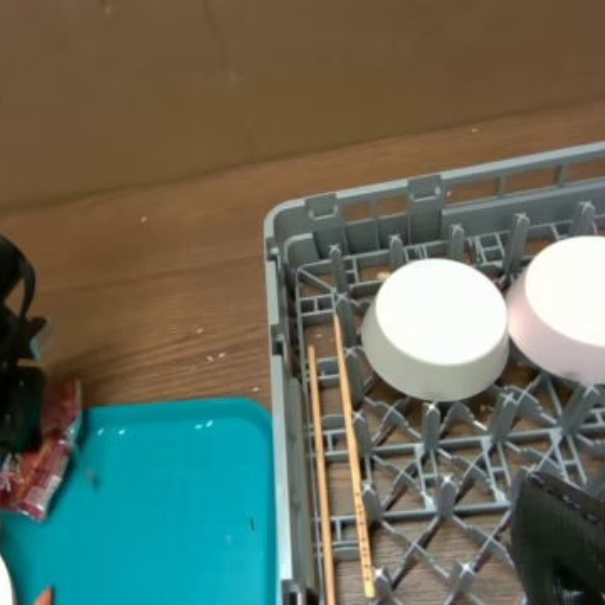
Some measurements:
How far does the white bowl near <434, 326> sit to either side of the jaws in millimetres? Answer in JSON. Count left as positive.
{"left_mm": -136}
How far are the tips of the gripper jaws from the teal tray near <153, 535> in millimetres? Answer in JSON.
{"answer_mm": 422}
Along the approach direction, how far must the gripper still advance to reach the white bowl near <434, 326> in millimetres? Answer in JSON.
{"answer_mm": 296}
